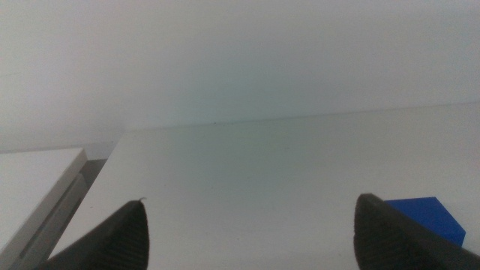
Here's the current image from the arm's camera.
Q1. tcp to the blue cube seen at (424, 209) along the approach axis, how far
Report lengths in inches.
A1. Around 6.4 in forward.

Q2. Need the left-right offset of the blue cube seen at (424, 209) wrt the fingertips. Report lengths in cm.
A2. Something like 16.4 cm right.

